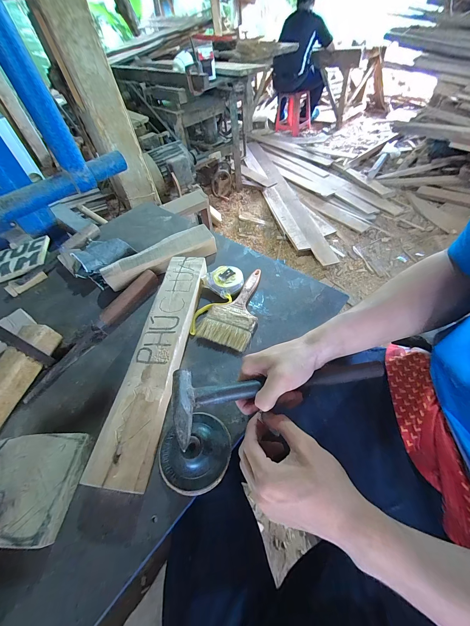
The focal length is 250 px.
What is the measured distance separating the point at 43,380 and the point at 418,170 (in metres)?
2.65

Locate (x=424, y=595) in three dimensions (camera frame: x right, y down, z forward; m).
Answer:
(0.148, 0.221, 0.197)

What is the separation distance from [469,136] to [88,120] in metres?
2.05

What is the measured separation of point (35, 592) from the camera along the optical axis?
25.9cm

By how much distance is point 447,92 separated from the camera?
64.50 inches

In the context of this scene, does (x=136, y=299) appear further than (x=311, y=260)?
No

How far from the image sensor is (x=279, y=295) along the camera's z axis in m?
0.49

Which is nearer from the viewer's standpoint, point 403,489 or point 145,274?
point 403,489

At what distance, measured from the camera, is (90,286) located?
0.54 metres

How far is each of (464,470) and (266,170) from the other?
2.54m

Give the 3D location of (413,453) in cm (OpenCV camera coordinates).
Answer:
(21.3, 16.8, 30.0)

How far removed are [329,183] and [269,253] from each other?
0.97m

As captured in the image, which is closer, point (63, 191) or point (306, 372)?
point (306, 372)

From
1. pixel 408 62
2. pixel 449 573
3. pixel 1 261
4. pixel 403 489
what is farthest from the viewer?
pixel 408 62

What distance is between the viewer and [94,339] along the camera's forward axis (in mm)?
453

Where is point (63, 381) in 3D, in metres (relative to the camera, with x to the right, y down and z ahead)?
(-0.274, 0.110, 0.403)

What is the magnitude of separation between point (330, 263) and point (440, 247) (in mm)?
680

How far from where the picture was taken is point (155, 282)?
513mm

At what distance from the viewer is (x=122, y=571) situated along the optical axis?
10.31 inches

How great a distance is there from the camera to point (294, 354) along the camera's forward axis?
0.977 feet

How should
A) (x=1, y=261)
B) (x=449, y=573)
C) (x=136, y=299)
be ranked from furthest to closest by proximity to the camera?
(x=1, y=261)
(x=136, y=299)
(x=449, y=573)

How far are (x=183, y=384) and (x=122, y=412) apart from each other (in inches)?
3.78

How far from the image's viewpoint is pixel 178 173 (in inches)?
53.21
